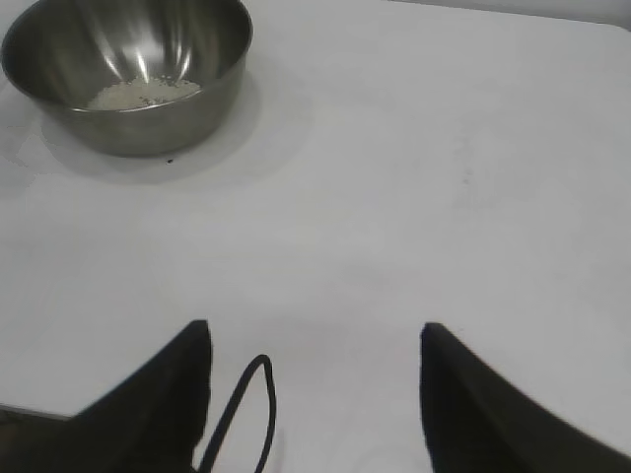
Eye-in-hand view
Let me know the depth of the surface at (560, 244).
16.3 inches
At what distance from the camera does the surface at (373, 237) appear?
16.3 inches
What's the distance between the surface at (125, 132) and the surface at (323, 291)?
8.2 inches
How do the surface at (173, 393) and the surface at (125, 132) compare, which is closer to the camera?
the surface at (173, 393)
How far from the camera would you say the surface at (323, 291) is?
15.0 inches
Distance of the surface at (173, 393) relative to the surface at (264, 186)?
14.2 inches
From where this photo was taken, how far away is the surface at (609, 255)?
16.1 inches
